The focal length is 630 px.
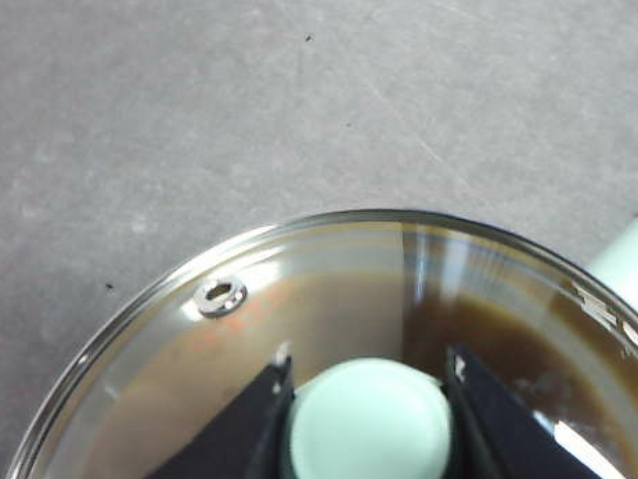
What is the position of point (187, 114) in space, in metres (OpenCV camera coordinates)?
(-0.084, -0.081, 0.410)

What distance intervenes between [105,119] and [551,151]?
11.05 inches

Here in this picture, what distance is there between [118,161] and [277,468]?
1.042ft

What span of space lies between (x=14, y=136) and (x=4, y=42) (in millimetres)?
96

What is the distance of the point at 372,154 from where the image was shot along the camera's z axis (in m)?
0.39

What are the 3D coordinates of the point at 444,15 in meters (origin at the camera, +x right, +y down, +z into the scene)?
(0.093, -0.166, 0.457)

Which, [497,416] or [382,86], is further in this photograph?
[382,86]

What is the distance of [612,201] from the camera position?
35.5cm

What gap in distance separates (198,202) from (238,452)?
29.2 cm

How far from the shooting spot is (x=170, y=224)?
361 millimetres

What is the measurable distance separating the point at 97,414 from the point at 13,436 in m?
0.18

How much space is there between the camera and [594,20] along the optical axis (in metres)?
0.45

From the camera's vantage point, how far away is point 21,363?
0.32 metres

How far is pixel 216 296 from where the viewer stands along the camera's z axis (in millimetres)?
163

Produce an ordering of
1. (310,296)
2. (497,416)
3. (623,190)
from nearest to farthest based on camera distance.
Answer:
(497,416) → (310,296) → (623,190)

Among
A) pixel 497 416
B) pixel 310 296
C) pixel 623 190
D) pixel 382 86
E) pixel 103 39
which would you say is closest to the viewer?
pixel 497 416

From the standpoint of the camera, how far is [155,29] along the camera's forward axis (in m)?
0.46

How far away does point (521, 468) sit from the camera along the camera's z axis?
0.08m

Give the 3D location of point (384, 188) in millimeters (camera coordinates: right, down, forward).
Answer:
(38, -30, 369)

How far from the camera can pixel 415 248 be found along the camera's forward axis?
169mm

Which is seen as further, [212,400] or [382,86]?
[382,86]

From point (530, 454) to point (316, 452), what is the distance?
3.3 cm

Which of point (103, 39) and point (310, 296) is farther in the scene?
point (103, 39)
